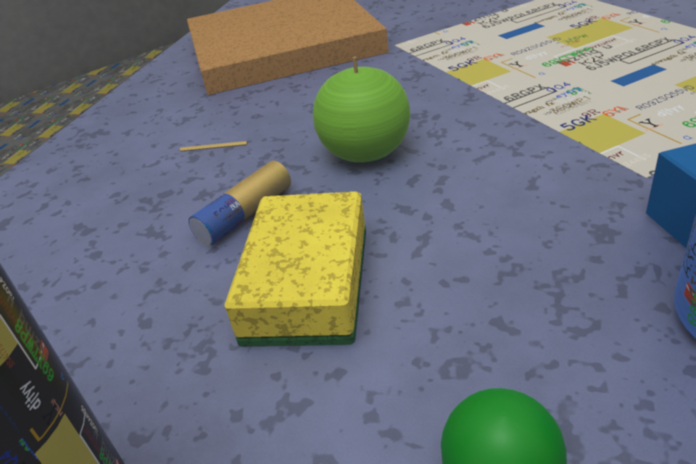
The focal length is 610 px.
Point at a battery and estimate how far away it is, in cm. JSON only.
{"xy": [238, 203], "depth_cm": 36.9}
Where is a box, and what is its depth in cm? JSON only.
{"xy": [282, 40], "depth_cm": 56.4}
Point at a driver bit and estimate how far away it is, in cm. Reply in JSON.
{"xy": [213, 146], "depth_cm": 46.3}
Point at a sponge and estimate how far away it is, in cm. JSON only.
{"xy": [300, 272], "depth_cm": 29.2}
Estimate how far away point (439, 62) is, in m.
0.540
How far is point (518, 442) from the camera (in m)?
0.195
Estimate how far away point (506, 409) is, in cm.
20.2
